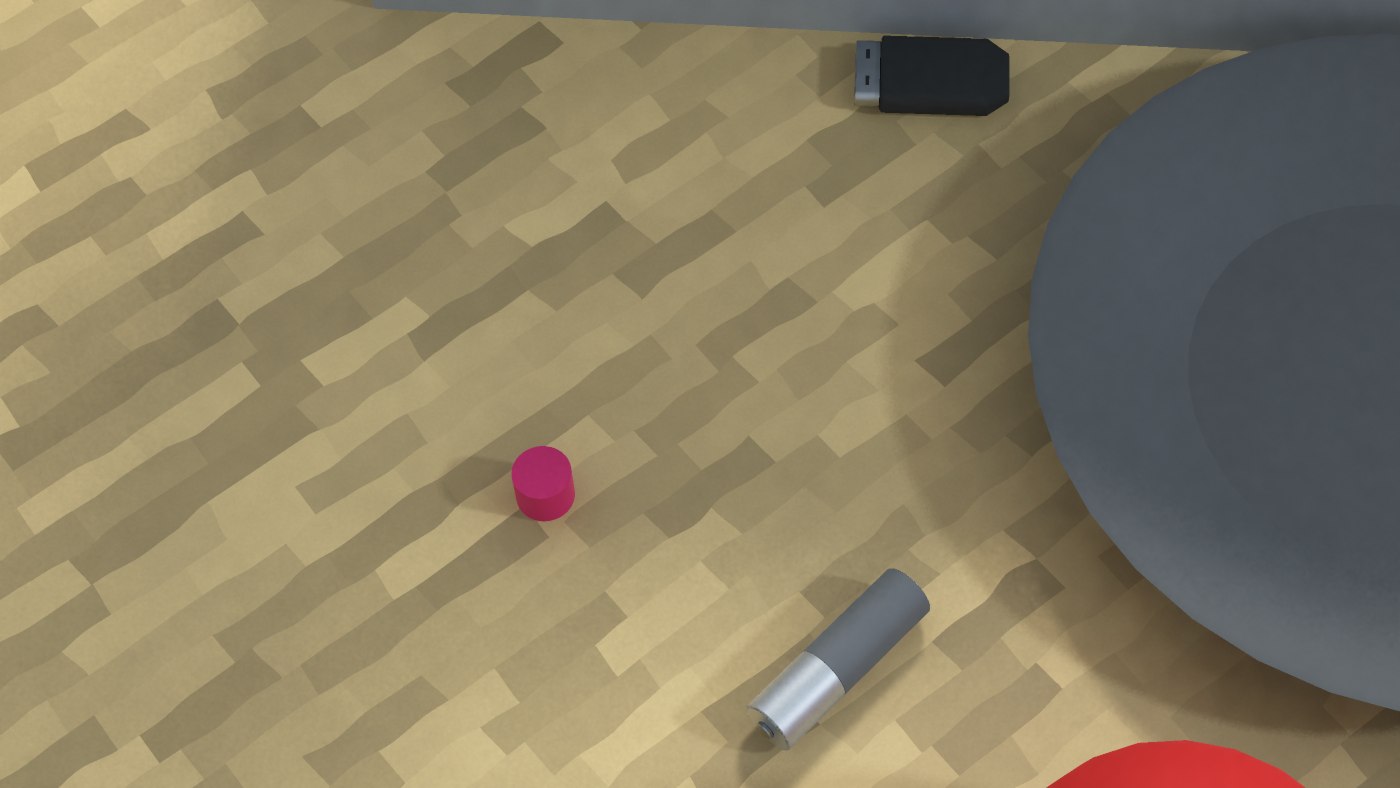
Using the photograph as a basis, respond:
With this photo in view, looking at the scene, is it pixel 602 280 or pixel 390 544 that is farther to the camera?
pixel 602 280

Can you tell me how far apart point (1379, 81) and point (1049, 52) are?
0.298 ft

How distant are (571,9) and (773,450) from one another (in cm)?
15.4

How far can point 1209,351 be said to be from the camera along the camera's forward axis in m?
0.572

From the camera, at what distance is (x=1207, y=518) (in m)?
0.541

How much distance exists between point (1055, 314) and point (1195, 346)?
0.042m

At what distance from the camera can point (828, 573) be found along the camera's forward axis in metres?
0.547

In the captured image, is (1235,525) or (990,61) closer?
(1235,525)

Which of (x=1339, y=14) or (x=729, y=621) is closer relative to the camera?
(x=729, y=621)

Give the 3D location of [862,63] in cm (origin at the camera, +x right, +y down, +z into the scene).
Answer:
(4.6, -9.3, 61.9)

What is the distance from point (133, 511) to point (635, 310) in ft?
0.458

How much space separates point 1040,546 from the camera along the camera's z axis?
549 millimetres

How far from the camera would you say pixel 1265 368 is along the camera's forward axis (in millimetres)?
569

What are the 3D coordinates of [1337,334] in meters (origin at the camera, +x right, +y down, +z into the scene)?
(0.166, -0.015, 0.574)

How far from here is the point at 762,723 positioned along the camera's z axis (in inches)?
20.35

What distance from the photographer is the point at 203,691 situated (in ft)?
1.754

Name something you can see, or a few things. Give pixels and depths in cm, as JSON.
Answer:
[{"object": "battery", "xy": [838, 659], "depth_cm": 52.0}]

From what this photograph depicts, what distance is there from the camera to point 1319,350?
57.2cm
